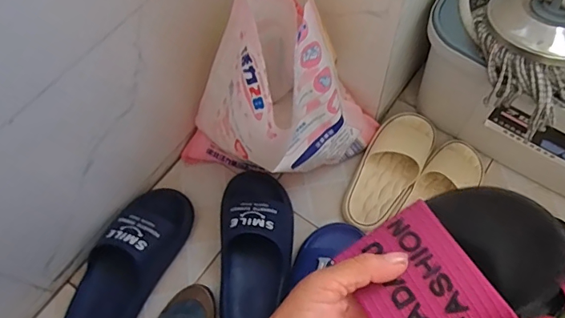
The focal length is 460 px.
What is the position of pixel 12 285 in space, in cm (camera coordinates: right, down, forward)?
(-37.6, 17.8, 68.7)

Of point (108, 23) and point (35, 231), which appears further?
point (35, 231)

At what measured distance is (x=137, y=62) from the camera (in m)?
0.637

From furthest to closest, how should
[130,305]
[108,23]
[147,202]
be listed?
[147,202]
[130,305]
[108,23]

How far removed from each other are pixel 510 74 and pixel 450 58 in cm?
13.6

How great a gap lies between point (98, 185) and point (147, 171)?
0.097 metres

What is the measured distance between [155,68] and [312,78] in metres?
0.229

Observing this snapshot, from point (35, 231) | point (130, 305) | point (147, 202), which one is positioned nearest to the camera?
point (35, 231)

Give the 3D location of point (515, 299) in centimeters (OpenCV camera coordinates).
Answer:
(14.6, 8.8, 27.8)

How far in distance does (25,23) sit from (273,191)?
1.415 feet

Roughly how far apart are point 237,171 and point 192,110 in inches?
5.25

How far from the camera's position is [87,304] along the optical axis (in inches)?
29.14

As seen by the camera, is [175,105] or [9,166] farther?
[175,105]

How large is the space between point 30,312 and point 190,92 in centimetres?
41.8

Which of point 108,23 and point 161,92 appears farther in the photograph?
point 161,92

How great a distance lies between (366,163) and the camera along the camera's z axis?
0.799 meters

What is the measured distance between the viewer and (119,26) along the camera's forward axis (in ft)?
1.889

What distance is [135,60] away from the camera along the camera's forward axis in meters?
0.632

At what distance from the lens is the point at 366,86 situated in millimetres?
761

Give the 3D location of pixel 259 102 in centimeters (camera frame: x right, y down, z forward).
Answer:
(-2.6, -6.7, 54.8)

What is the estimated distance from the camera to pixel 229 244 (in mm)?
738

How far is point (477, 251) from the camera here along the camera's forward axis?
0.977 feet

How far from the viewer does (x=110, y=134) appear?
26.43 inches
